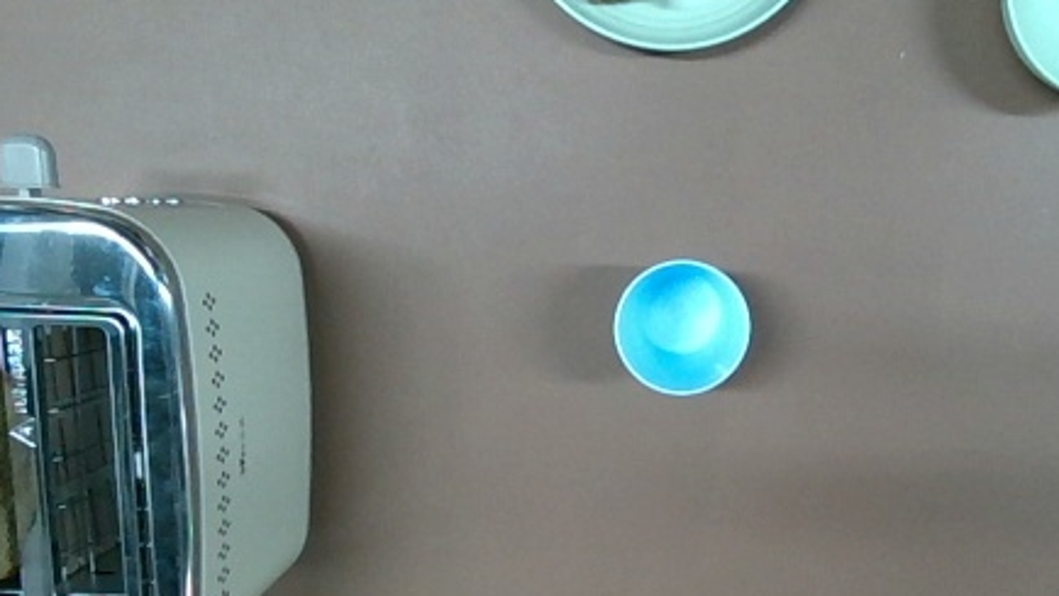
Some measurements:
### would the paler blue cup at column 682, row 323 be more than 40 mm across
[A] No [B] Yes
[B] Yes

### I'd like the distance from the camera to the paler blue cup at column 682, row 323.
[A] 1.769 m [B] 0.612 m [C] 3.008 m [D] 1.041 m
[B] 0.612 m

